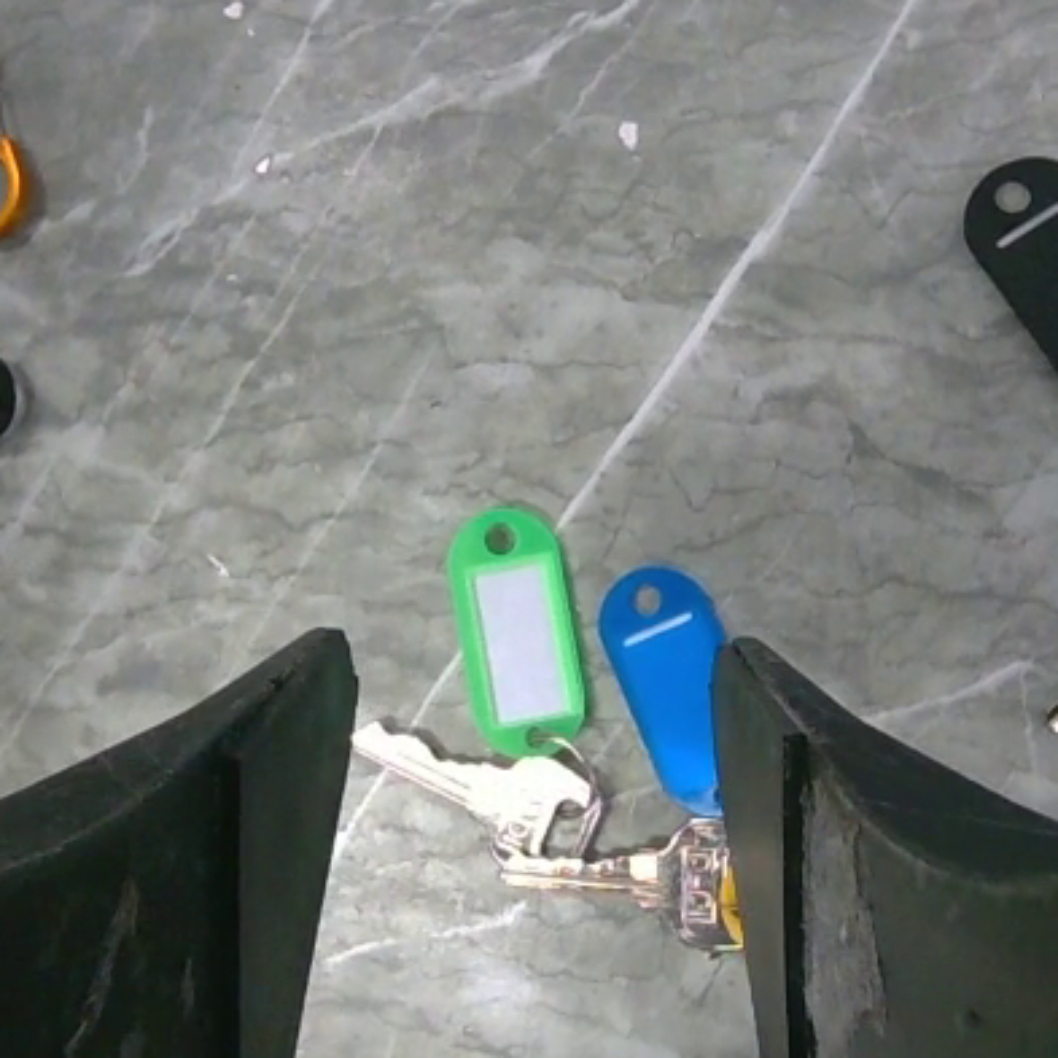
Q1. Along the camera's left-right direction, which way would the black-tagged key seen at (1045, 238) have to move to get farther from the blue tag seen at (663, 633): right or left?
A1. Right

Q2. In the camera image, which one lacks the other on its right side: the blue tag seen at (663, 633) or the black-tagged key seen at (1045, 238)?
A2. The black-tagged key

